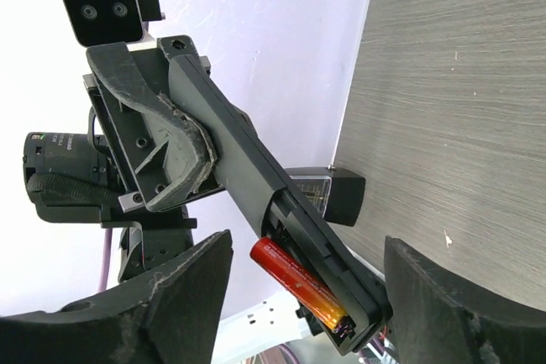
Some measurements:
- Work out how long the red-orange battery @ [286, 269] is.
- 4.2 centimetres
